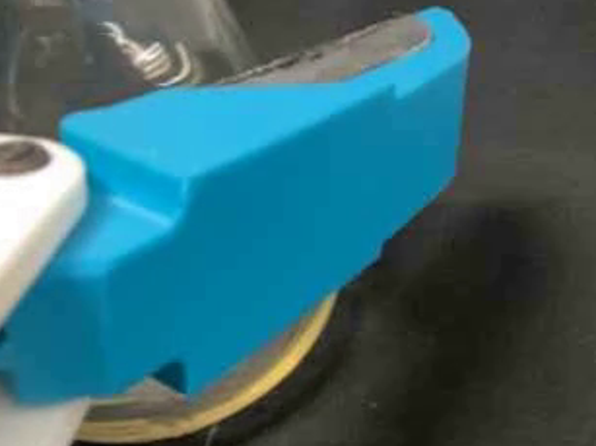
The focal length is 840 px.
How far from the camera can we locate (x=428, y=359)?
18.8 centimetres

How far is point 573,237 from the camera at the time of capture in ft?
0.68

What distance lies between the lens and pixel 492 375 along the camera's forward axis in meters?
0.18

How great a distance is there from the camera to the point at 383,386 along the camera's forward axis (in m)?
0.18

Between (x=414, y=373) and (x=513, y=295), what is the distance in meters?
0.03

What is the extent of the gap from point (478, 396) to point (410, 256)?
4.0 cm

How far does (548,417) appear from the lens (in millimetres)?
178

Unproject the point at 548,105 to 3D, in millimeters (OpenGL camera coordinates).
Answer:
(74, 34, -241)

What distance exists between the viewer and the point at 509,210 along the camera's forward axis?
0.21m

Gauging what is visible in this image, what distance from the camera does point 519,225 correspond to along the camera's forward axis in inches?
8.34

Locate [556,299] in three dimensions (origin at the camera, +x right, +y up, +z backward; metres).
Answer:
(0.061, -0.018, -0.197)

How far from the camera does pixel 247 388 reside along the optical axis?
0.18 metres

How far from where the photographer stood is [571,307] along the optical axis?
195 millimetres

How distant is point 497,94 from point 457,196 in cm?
4.5

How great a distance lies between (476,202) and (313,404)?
0.07 meters

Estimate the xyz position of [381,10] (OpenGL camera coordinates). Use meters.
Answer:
(0.027, 0.071, -0.276)
